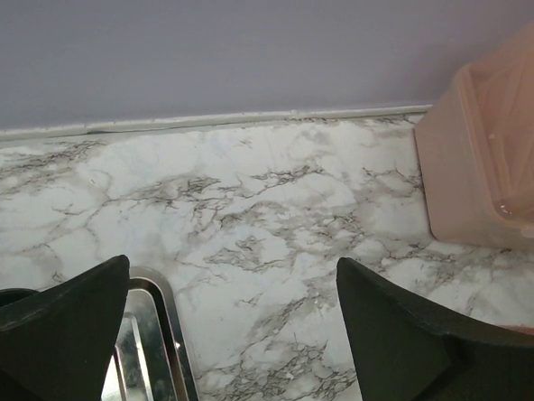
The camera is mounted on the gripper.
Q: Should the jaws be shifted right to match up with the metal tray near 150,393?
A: no
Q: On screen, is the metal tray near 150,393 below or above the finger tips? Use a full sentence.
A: The metal tray near 150,393 appears below the finger tips in the photo.
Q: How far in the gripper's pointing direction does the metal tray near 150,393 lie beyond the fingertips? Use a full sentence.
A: Ignoring sideways offset, the metal tray near 150,393 is ahead of the fingertips along the gripper's axis by 0.008 metres.
